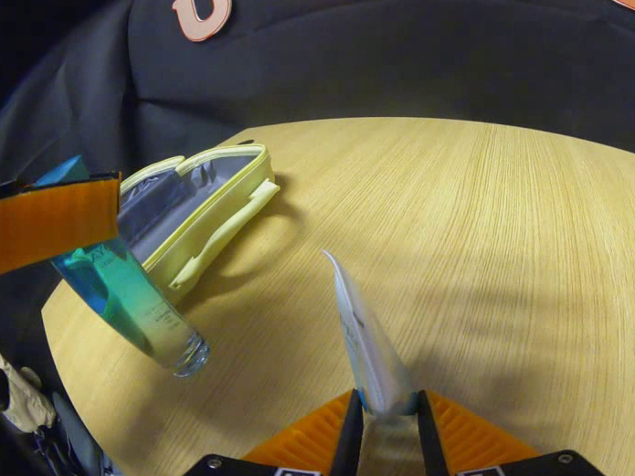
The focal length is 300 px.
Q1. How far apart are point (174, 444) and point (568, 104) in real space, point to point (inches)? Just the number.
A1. 28.5

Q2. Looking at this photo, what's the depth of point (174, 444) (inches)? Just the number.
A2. 6.6

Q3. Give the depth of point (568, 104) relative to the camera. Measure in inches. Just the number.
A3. 12.4

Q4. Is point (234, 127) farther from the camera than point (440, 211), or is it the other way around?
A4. point (234, 127)

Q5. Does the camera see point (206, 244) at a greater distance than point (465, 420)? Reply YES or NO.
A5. YES

